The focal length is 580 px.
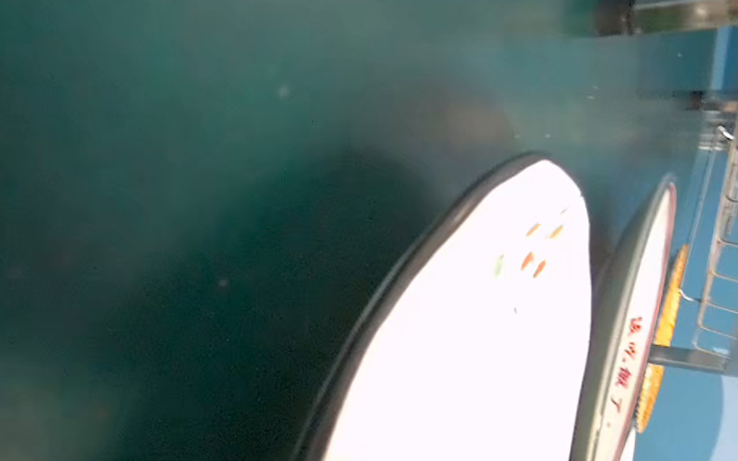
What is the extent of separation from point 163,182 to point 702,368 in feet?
1.557

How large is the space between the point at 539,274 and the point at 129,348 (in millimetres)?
101

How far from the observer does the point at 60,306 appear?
62mm

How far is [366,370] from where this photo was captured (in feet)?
0.247

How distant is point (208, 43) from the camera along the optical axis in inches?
3.05

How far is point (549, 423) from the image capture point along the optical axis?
0.182m

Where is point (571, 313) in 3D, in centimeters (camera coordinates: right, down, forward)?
(5.9, 2.4, 17.2)

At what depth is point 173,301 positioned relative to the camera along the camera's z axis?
7.4 centimetres

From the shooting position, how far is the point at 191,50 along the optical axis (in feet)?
0.248

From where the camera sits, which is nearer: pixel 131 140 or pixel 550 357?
pixel 131 140

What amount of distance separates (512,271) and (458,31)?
4.6 centimetres

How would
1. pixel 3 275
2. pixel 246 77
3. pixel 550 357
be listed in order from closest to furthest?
pixel 3 275 → pixel 246 77 → pixel 550 357

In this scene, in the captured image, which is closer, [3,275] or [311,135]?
[3,275]

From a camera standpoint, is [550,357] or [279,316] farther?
[550,357]

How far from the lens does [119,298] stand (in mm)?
68

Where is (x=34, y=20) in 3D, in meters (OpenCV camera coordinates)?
(-0.032, -0.018, 0.060)

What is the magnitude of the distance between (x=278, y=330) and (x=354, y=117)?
0.035 metres

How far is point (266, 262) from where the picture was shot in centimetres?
8.9

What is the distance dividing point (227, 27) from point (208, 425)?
1.93 inches

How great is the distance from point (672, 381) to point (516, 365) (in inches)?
27.54

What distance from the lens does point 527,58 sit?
0.550 feet

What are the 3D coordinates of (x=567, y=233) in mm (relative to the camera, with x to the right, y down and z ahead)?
(48, 2, 147)

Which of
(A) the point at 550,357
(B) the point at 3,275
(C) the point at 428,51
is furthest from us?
(A) the point at 550,357
